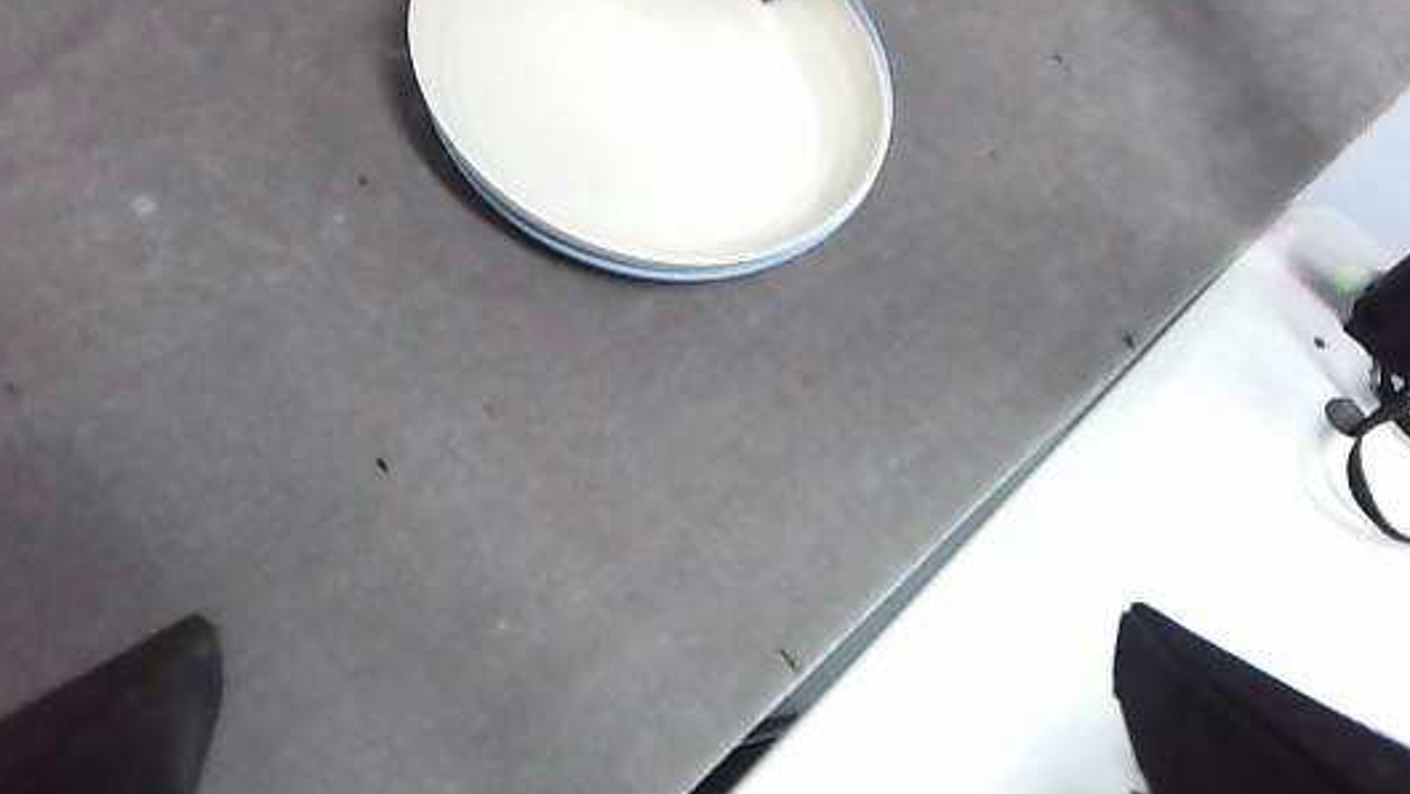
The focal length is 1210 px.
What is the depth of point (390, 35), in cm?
51.7
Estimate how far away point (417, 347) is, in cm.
44.8
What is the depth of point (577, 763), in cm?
39.2
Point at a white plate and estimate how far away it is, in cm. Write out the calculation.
Pixel: (681, 126)
Opposite edges: (408, 31), (888, 127)
Size in the image = sqrt((888 - 408)**2 + (127 - 31)**2) = 490 px
Real size ~ 20.6 cm
Depth = focal length * real size / size in the image = 1210 * 20.6 / 490 = 50.9 cm
